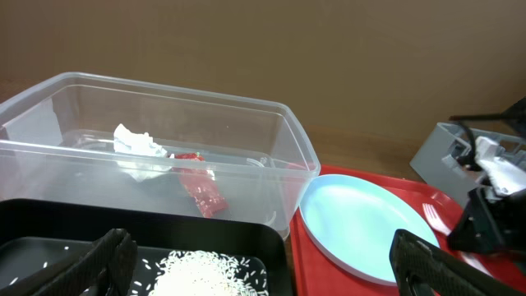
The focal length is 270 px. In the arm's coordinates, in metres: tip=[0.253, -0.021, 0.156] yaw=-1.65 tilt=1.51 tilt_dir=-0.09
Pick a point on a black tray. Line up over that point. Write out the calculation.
Black tray: at (44, 226)
Going straight down, the gripper lands: below the image
Offset right in the image ≈ -0.176 m
Offset up in the image ≈ 0.111 m
Image right, in the arm's axes = (cos(yaw), sin(yaw)) = (cos(-1.65), sin(-1.65)) = (-0.079, -0.997)
Image up, in the arm's axes = (-sin(yaw), cos(yaw)) = (0.997, -0.079)
Move = offset right × image right + offset up × image up = -0.176 × (-0.079, -0.997) + 0.111 × (0.997, -0.079) = (0.125, 0.167) m
Target = tip + move = (0.253, -0.021) + (0.125, 0.167) = (0.378, 0.146) m
Distance to move = √(0.125² + 0.167²) = 0.209 m
Lined up already (within 0.02 m)? 0.209 ≥ 0.02, so no
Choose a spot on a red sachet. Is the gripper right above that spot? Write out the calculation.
Red sachet: at (196, 179)
Going straight down, the gripper lands: below the image
Offset right in the image ≈ -0.046 m
Offset up in the image ≈ 0.139 m
Image right, in the arm's axes = (cos(yaw), sin(yaw)) = (cos(-1.65), sin(-1.65)) = (-0.079, -0.997)
Image up, in the arm's axes = (-sin(yaw), cos(yaw)) = (0.997, -0.079)
Move = offset right × image right + offset up × image up = -0.046 × (-0.079, -0.997) + 0.139 × (0.997, -0.079) = (0.142, 0.035) m
Target = tip + move = (0.253, -0.021) + (0.142, 0.035) = (0.395, 0.014) m
Distance to move = √(0.142² + 0.035²) = 0.146 m
Lined up (within 0.02 m)? 0.146 ≥ 0.02, so no
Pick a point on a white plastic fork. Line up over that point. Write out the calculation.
White plastic fork: at (436, 222)
Going straight down, the gripper lands: below the image
Offset right in the image ≈ 0.304 m
Offset up in the image ≈ 0.230 m
Image right, in the arm's axes = (cos(yaw), sin(yaw)) = (cos(-1.65), sin(-1.65)) = (-0.079, -0.997)
Image up, in the arm's axes = (-sin(yaw), cos(yaw)) = (0.997, -0.079)
Move = offset right × image right + offset up × image up = 0.304 × (-0.079, -0.997) + 0.230 × (0.997, -0.079) = (0.205, -0.321) m
Target = tip + move = (0.253, -0.021) + (0.205, -0.321) = (0.458, -0.342) m
Distance to move = √(0.205² + (-0.321)²) = 0.381 m
Lined up already (within 0.02 m)? 0.381 ≥ 0.02, so no
